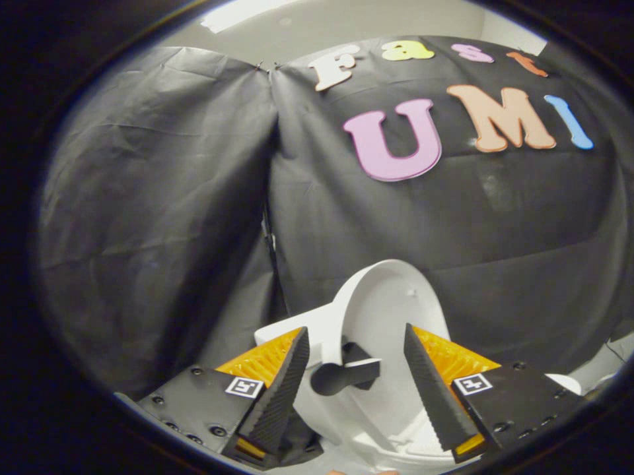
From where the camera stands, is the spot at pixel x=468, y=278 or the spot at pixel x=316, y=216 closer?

the spot at pixel x=468, y=278

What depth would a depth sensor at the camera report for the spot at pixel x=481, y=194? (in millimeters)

481 millimeters

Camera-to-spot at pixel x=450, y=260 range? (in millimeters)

539 millimeters

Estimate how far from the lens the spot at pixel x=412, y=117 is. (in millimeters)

539 millimeters

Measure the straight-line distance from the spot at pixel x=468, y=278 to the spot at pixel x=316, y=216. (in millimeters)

535 millimeters

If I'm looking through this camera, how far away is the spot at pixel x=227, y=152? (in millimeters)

609 millimeters

